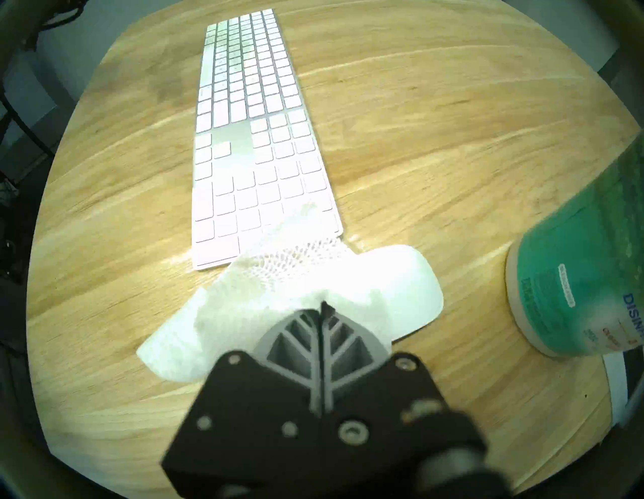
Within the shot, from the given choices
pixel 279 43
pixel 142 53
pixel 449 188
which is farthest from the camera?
pixel 142 53

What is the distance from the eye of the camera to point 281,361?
9.0cm

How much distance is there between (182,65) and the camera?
293mm

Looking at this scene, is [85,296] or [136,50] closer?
[85,296]

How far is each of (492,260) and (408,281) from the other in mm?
78

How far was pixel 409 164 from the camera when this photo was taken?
0.691 feet

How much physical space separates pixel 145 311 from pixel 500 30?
670 mm

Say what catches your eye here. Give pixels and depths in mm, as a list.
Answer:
- rumpled white wipe (245,296): 144 mm
- glossy white mouse (400,278): 157 mm
- white keyboard (251,138): 219 mm

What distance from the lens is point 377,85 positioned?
10.01 inches

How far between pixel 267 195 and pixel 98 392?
0.666ft

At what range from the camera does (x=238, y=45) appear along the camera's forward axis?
0.290 metres

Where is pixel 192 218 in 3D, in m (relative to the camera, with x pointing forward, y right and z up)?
(0.192, -0.103, 0.020)

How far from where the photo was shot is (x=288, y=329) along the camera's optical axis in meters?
0.099

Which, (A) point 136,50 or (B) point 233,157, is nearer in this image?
(B) point 233,157

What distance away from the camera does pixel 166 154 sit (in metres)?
0.226

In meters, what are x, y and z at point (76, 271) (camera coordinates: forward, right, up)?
(0.181, -0.216, -0.026)

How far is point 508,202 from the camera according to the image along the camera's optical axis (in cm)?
19.4

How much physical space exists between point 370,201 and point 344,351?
0.451 ft
